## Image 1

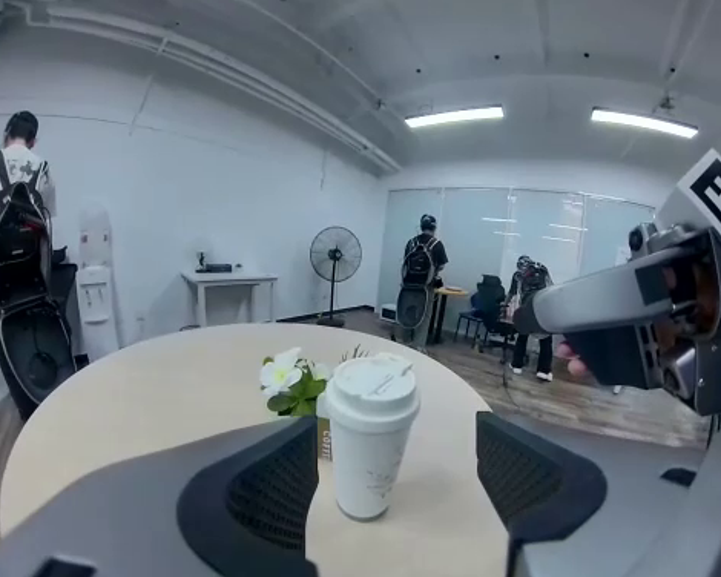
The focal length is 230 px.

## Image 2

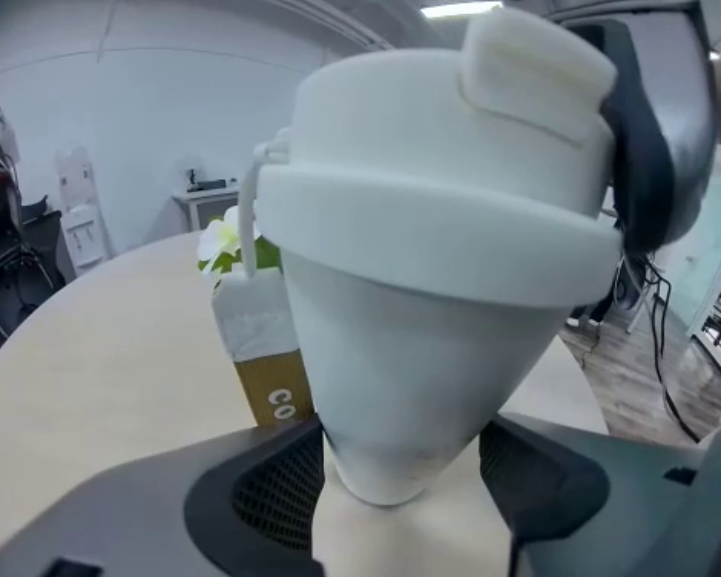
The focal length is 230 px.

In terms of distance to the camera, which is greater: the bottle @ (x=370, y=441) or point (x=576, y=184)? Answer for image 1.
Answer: point (x=576, y=184)
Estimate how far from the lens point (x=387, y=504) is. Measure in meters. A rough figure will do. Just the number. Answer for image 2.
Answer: 0.1
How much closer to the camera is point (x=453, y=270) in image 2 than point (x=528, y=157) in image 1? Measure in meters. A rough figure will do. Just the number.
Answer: 2.7
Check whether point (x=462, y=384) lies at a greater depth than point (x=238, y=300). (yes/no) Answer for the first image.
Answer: no
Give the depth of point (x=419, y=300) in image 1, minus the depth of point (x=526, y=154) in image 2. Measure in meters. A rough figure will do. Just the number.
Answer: 2.3
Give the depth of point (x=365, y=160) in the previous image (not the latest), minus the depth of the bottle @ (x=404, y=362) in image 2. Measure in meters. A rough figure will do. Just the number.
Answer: 3.8
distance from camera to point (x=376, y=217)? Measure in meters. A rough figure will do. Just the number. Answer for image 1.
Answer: 4.3
